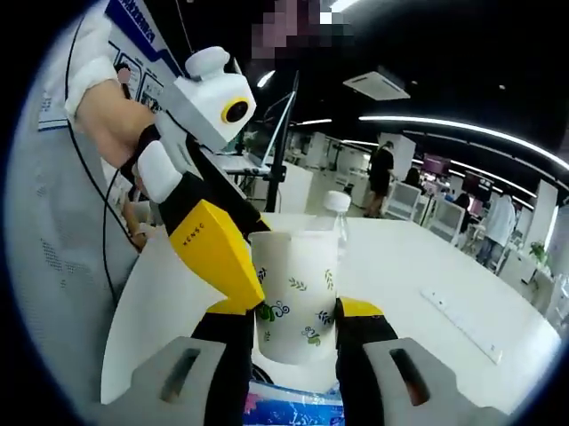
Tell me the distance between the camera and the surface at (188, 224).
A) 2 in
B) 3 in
B

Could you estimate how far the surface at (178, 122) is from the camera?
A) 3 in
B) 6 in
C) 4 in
C

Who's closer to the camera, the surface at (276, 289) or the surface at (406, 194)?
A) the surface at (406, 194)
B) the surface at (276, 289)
B

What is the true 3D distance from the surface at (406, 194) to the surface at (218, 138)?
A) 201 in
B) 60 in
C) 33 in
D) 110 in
D

